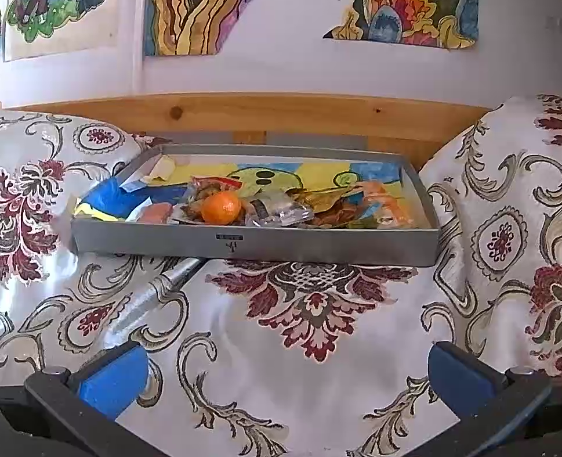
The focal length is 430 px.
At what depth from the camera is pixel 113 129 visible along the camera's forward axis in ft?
1.853

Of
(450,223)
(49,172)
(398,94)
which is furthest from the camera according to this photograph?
(398,94)

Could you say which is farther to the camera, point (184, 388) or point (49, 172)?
point (49, 172)

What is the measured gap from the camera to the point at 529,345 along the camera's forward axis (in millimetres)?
243

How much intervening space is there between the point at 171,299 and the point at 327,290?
12.7 cm

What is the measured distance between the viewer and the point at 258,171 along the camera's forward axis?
0.585 meters

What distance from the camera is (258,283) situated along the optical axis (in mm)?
357

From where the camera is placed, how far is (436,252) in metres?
0.361

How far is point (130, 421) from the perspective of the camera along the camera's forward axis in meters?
0.265

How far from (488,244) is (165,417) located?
12.07 inches

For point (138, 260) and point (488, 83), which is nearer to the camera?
point (138, 260)

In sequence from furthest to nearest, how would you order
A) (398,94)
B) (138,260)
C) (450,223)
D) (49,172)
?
1. (398,94)
2. (49,172)
3. (138,260)
4. (450,223)

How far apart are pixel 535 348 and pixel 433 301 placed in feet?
0.296

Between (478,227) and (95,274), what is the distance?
377 mm

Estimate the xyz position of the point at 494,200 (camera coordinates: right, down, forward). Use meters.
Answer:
(0.208, -0.029, 0.388)

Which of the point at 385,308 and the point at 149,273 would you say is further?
the point at 149,273

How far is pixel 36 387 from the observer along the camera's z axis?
0.247ft

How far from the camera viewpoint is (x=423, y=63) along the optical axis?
23.70 inches

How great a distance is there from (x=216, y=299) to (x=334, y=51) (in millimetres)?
444

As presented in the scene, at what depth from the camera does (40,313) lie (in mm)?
365

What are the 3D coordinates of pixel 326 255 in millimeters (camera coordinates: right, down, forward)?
(39, 23, 373)

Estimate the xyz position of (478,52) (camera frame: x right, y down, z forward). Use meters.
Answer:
(0.303, -0.274, 0.583)

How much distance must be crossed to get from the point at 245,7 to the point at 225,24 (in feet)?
0.133
